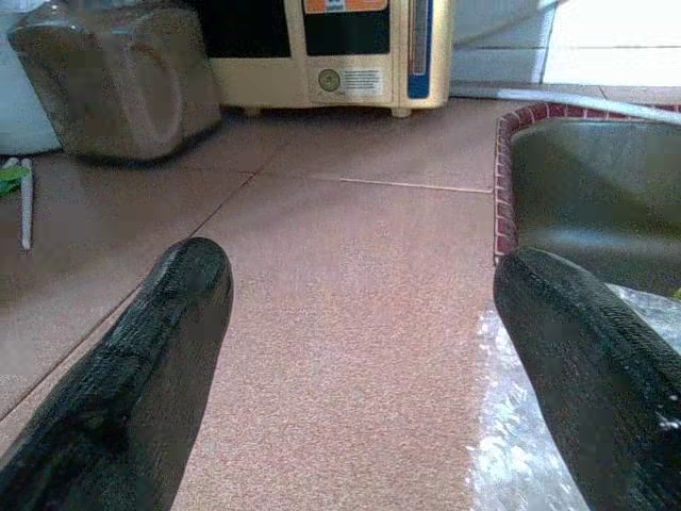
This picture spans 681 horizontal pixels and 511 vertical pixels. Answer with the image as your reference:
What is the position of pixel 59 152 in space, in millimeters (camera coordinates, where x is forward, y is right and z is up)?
(395, -263, 96)

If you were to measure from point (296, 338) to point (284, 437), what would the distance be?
0.049m

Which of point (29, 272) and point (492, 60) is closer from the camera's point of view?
point (29, 272)

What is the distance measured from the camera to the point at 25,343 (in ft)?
0.701

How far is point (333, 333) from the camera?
8.06 inches

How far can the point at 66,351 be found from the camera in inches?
8.18

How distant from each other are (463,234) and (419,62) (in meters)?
0.174

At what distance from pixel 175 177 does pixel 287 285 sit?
175mm

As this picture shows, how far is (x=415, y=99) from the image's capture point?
1.228 feet

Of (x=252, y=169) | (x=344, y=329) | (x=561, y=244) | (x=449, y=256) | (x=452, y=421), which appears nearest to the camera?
(x=452, y=421)

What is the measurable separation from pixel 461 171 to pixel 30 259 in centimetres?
30.0

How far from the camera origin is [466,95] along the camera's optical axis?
459 millimetres

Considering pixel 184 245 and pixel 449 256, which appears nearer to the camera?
pixel 184 245

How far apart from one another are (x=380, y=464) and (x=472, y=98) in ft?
1.344

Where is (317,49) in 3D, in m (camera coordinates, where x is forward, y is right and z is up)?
(0.365, -0.023, 0.176)

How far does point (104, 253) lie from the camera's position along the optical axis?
0.269 meters

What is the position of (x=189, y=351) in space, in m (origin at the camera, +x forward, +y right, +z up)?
(0.073, -0.026, -0.016)

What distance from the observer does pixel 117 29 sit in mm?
297

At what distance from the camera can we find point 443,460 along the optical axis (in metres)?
0.152

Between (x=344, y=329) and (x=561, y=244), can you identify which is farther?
(x=561, y=244)

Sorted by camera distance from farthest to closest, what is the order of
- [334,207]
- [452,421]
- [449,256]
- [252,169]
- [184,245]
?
[252,169] > [334,207] > [449,256] > [452,421] > [184,245]

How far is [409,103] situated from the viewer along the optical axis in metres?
0.377

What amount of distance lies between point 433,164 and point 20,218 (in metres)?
0.309
